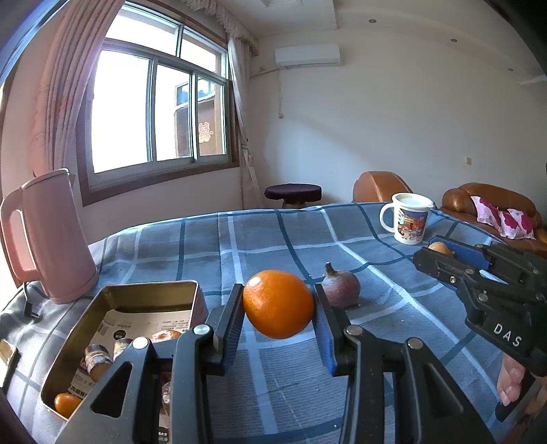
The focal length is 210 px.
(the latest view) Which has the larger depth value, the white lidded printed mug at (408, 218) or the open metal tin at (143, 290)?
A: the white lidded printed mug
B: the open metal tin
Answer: A
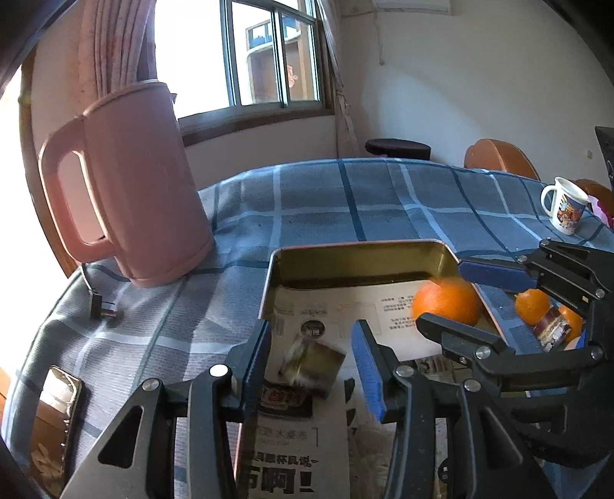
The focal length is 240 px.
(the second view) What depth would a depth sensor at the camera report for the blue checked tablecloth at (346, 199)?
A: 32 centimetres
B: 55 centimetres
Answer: A
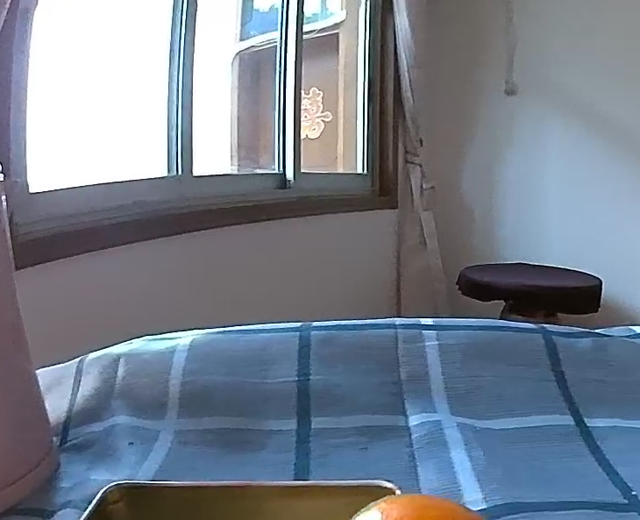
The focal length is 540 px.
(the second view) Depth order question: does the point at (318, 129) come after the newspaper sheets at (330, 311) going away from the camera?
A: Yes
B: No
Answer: A
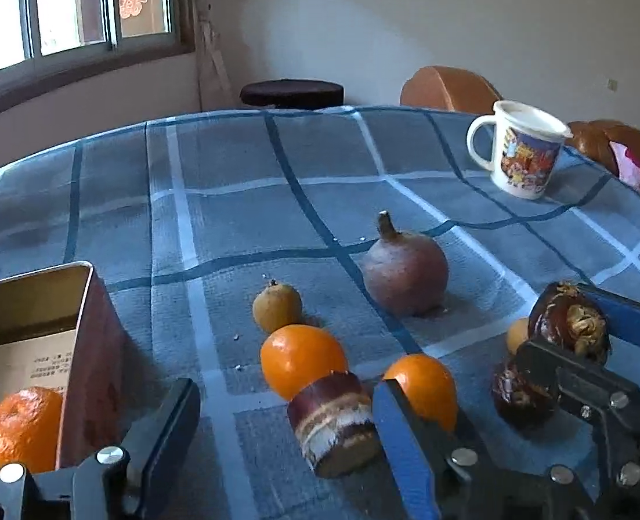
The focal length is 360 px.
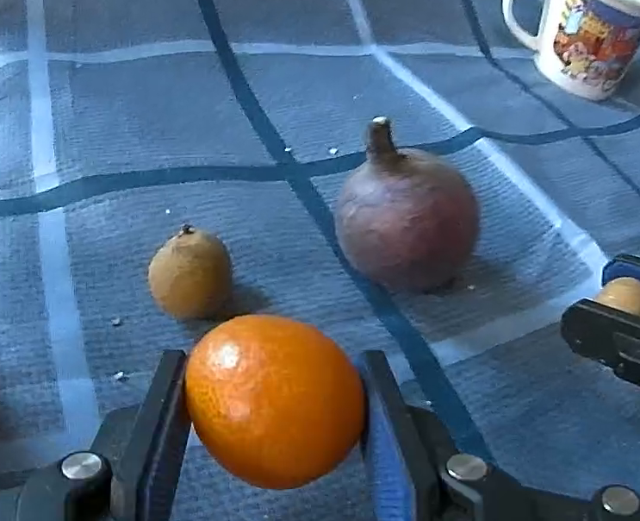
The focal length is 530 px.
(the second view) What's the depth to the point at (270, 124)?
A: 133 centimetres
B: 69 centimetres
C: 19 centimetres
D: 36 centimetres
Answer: A
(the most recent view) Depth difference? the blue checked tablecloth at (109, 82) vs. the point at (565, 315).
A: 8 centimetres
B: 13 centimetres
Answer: A
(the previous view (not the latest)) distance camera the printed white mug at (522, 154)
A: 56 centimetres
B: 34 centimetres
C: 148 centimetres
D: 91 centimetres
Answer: B
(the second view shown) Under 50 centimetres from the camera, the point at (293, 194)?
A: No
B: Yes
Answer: B
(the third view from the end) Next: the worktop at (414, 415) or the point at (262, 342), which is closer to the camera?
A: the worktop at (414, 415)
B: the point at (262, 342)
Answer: A
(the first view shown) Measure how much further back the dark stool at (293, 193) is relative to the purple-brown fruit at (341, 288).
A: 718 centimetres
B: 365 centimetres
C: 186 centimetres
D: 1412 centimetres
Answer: C
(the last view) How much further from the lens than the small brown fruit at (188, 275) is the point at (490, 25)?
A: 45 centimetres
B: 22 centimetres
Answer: B
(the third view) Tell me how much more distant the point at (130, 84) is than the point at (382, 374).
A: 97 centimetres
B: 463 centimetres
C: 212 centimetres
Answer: A
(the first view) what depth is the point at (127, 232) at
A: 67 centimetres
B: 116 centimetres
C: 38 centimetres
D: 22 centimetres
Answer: C
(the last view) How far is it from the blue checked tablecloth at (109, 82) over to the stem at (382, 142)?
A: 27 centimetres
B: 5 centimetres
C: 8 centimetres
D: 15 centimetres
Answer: D
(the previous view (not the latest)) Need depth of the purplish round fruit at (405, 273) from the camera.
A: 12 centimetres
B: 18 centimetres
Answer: B
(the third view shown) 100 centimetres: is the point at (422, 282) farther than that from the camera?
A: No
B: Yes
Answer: B
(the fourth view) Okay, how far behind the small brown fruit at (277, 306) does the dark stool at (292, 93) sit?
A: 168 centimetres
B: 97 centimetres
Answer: A
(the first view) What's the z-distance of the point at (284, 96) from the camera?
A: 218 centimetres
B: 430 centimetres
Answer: A
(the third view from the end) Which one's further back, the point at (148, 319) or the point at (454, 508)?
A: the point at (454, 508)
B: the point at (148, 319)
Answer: B
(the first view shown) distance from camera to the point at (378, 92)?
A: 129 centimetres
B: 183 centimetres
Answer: B
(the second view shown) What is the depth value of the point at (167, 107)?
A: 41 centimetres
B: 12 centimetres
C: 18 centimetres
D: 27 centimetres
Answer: C
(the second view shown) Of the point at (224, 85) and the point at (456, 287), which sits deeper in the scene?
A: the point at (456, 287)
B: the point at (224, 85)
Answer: B
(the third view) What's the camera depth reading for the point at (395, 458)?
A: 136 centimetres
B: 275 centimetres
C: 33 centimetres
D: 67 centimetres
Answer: C
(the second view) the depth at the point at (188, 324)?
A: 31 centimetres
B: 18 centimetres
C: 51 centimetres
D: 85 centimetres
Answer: B
